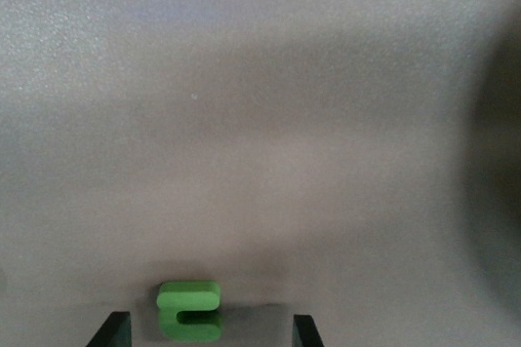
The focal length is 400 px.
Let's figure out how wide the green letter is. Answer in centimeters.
approximately 2.4 cm
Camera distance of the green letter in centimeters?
approximately 15.7 cm
